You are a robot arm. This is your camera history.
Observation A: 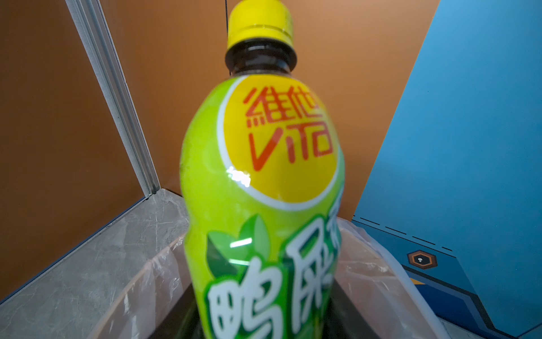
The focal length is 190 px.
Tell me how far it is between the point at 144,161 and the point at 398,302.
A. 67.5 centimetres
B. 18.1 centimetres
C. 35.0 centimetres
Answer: A.
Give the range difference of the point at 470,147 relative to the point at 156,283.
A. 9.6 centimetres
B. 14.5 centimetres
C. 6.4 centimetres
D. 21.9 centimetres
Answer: A.
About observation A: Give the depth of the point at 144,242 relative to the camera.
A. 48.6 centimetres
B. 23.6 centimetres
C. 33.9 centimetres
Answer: A.
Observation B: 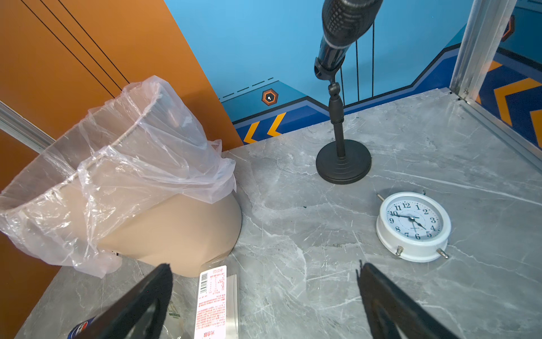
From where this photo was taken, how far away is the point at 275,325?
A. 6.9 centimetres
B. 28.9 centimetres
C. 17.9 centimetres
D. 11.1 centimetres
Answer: B.
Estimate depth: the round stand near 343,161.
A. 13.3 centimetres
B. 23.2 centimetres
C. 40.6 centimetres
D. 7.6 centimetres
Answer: C.
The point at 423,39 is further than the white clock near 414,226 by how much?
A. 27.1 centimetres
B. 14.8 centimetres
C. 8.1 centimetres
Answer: B.
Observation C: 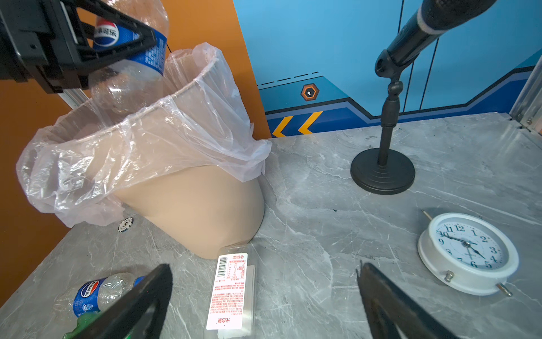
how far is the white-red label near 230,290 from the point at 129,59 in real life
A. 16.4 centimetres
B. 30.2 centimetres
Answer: B.
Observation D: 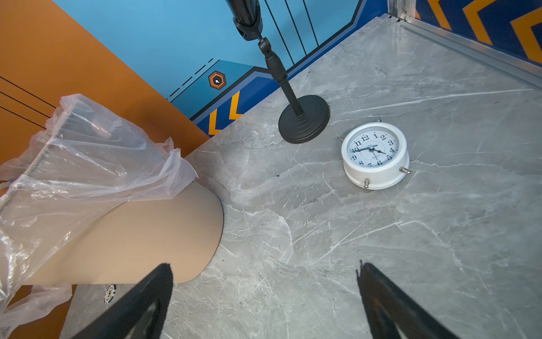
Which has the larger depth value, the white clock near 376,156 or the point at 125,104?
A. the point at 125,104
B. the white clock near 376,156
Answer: A.
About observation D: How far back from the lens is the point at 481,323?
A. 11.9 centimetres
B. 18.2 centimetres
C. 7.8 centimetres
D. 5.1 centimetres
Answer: B.
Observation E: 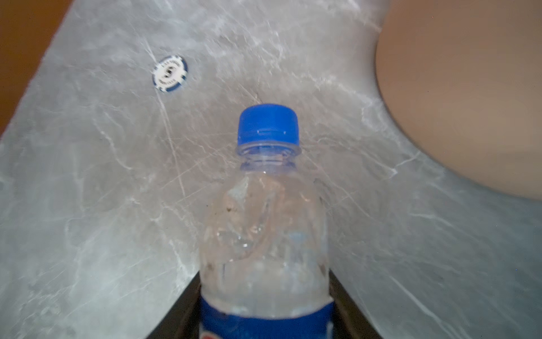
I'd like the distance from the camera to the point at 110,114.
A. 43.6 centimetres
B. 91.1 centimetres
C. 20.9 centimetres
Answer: C.
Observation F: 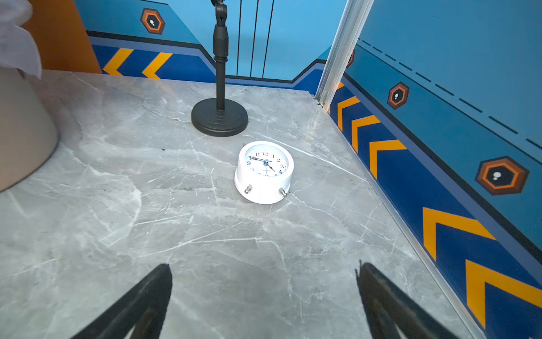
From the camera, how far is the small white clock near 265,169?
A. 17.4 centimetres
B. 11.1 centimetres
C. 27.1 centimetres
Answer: C.
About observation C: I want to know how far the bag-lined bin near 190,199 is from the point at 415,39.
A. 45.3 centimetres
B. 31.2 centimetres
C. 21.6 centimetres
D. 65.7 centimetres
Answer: B.
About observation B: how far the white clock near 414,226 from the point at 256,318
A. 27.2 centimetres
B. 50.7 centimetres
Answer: A.
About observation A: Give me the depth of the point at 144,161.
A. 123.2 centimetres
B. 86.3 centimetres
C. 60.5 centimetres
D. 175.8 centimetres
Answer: C.
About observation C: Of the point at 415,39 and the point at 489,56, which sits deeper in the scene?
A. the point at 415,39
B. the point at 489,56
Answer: B.
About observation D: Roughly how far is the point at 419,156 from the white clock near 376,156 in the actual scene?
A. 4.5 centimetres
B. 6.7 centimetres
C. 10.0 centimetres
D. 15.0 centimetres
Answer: B.
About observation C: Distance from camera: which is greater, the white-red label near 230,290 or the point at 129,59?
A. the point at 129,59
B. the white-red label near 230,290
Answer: B.
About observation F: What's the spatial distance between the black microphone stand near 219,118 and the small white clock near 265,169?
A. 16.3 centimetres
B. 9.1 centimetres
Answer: A.
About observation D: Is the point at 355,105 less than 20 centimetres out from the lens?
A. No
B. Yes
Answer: A.
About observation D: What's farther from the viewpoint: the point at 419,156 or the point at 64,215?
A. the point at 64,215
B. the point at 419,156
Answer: B.
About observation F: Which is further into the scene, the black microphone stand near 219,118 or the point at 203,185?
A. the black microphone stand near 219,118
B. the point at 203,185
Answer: A.
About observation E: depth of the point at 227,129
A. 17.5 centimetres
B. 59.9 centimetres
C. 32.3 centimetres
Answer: A.
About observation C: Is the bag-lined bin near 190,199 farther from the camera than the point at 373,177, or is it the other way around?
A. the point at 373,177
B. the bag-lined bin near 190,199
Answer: A.
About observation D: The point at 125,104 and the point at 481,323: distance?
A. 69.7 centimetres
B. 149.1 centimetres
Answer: A.
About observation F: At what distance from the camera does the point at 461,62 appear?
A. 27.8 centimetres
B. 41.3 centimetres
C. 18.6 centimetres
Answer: A.
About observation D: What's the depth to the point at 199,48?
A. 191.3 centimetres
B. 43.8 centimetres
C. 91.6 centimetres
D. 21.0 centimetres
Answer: B.
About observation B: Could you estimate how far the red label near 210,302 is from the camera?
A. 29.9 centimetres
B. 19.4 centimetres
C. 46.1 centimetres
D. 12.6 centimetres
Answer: A.
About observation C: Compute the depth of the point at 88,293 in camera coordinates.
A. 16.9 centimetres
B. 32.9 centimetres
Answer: B.
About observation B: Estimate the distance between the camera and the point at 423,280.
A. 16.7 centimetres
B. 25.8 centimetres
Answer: B.
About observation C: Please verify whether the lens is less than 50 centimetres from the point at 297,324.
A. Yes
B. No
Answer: A.
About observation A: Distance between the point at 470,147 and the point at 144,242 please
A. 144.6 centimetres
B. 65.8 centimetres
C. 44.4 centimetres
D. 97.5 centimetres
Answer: B.
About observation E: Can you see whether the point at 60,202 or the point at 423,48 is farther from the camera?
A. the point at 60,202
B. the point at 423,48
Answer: A.
